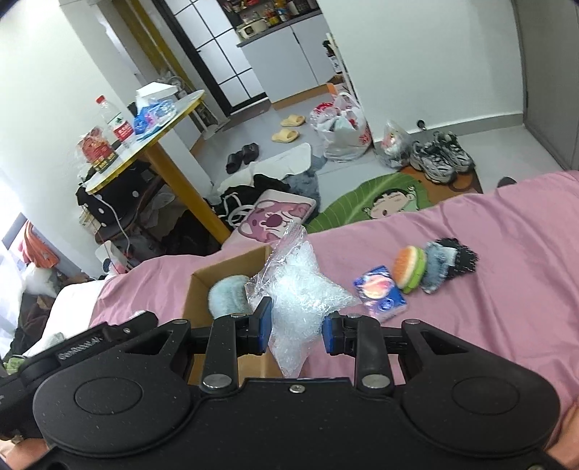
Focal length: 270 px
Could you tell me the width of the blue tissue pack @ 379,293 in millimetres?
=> 48mm
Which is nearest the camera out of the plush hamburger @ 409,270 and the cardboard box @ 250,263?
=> The plush hamburger
